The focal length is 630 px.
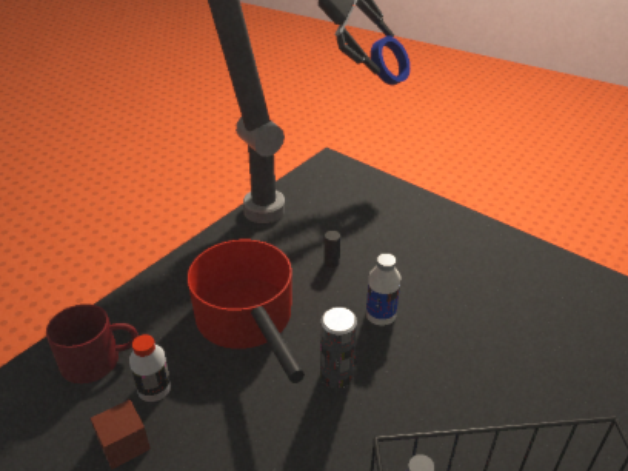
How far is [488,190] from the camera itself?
251.6 cm

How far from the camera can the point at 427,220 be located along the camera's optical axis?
4.335ft

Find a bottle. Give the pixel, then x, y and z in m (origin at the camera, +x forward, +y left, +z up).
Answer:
(384, 291), at (1.043, -0.118, -0.093)

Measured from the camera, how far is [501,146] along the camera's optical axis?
277.3 centimetres

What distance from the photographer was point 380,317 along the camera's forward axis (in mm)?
1084

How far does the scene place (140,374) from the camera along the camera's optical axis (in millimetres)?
943

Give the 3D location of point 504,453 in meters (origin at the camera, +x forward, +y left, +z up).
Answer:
(0.905, -0.279, -0.319)

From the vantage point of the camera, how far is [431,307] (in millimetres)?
1129

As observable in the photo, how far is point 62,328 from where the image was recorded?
1025mm

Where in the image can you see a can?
(337,347)

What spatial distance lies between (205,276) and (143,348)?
0.23 metres

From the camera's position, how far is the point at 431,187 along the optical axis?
253.0 cm

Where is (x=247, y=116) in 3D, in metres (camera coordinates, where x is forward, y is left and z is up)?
(1.162, 0.120, 0.219)
